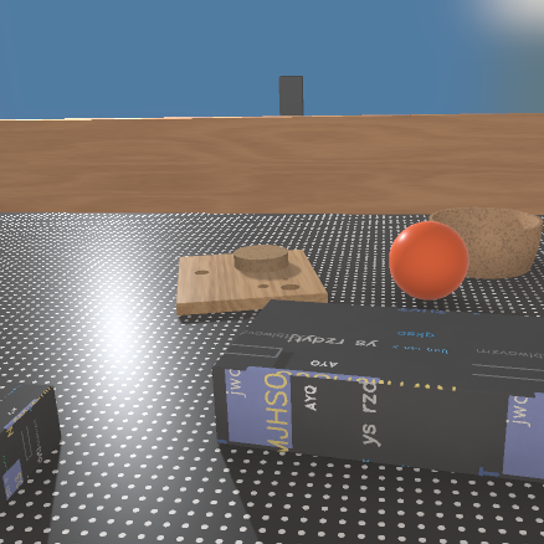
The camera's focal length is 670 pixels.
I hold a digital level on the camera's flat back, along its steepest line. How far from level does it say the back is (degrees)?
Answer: 73
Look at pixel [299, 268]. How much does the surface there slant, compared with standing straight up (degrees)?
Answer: 90
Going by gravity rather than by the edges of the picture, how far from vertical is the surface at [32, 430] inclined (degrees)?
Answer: 0
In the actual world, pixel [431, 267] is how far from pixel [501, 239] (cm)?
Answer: 10.6
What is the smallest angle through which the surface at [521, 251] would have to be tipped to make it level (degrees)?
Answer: 81
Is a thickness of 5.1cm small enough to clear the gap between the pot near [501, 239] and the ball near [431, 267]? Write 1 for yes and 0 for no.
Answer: 0
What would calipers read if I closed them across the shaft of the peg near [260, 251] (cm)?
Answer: 5.3
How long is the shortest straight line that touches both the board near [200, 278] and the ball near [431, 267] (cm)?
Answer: 5.7
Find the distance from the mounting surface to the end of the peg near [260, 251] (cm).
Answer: 1.3
